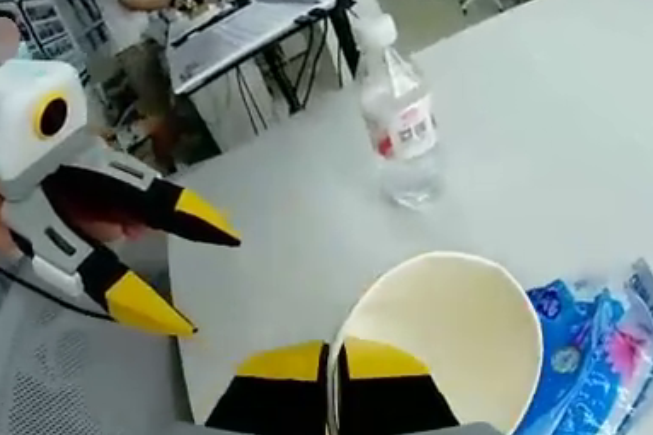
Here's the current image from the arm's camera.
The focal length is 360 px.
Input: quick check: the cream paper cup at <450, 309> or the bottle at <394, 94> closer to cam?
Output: the cream paper cup
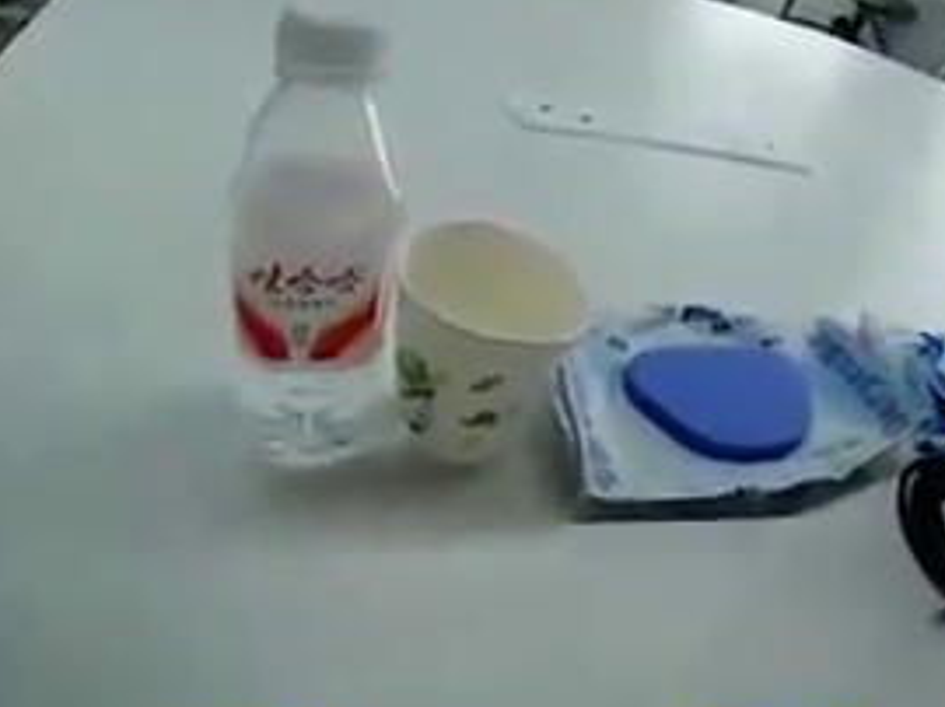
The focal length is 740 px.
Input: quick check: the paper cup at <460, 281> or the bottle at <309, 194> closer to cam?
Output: the bottle
